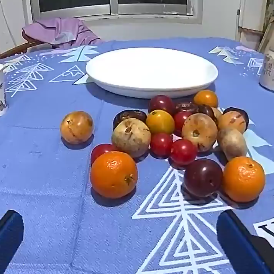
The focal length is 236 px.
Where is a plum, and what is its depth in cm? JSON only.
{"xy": [202, 178], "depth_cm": 21.0}
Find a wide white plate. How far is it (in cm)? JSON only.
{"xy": [152, 75], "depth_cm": 46.6}
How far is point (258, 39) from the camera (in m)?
1.402
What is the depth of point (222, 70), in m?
0.509
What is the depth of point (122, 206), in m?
0.226
